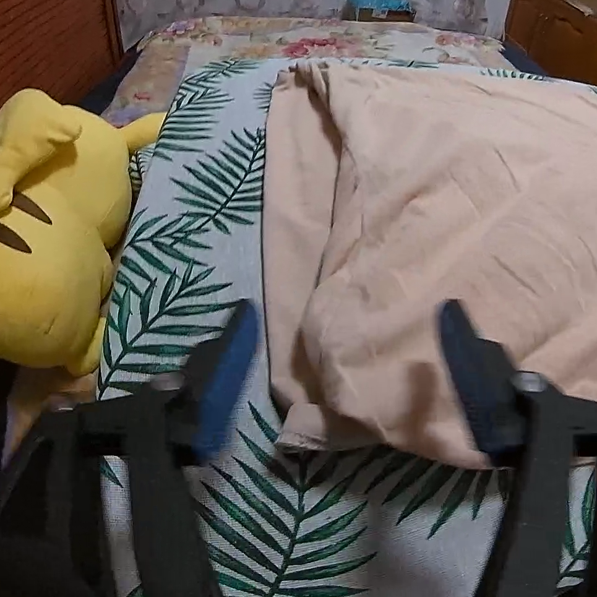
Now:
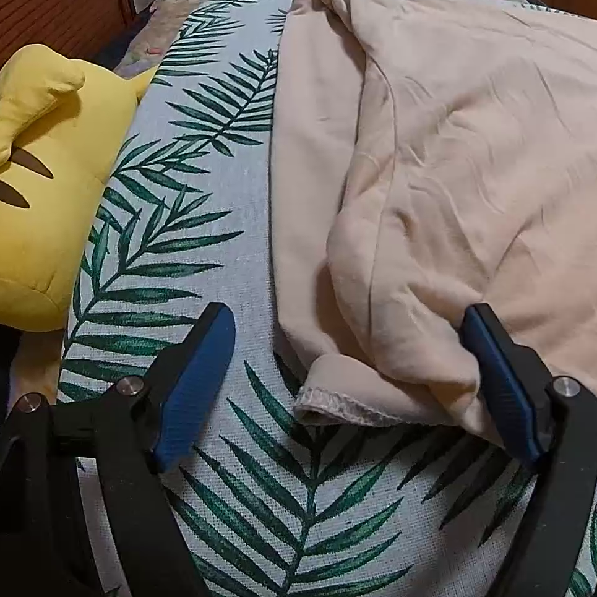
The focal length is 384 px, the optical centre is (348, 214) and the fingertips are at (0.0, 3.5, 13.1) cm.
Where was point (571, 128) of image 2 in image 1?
[526, 195]
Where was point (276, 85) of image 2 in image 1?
[264, 166]
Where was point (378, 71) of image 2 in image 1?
[351, 159]
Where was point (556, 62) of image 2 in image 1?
[515, 130]
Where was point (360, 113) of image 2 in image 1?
[335, 198]
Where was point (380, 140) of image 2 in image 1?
[349, 226]
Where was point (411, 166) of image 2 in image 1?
[372, 249]
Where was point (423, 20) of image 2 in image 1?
[394, 96]
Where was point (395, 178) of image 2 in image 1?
[358, 260]
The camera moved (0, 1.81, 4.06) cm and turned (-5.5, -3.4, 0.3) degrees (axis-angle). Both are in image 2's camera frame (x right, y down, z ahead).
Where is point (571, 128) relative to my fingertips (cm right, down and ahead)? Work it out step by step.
Same point in image 1: (526, 195)
Lens distortion: too large to triangulate
Depth by eye ~ 18.6 cm
Right of the camera ~ 12.6 cm
Down from the camera ~ -4.8 cm
Offset = (right, down, depth) - fingertips = (12.6, -4.8, 18.6) - (0.0, 3.5, 13.1) = (12.6, -8.3, 5.5) cm
Is that point where the fingertips would close? no
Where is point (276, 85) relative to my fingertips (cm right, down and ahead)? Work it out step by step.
Same point in image 1: (264, 166)
Lens distortion: too large to triangulate
Depth by eye ~ 20.3 cm
Right of the camera ~ -4.0 cm
Down from the camera ~ -7.2 cm
Offset = (right, down, depth) - fingertips = (-4.0, -7.2, 20.3) - (0.0, 3.5, 13.1) = (-4.0, -10.7, 7.2) cm
Is that point where the fingertips would close? no
